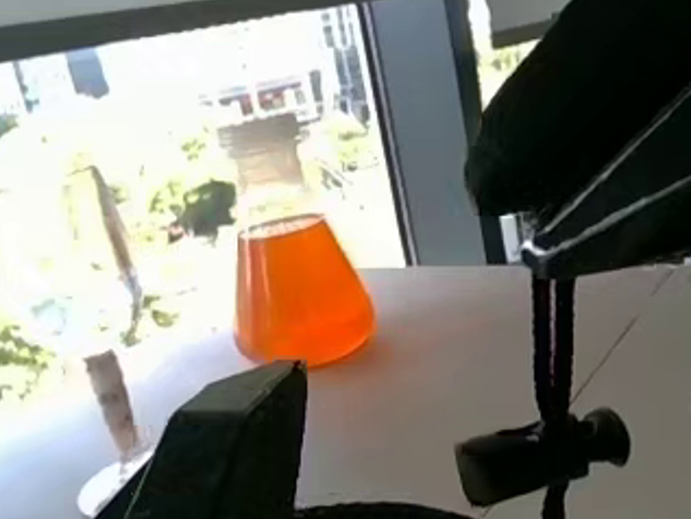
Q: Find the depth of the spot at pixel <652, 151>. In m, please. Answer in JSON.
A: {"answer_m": 0.084}
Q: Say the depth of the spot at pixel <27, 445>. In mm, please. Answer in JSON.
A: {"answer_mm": 538}
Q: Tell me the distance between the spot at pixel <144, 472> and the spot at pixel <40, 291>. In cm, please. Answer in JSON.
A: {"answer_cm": 36.5}
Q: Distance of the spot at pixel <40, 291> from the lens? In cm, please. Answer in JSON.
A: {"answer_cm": 41.5}
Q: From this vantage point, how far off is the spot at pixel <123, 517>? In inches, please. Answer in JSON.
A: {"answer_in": 2.7}
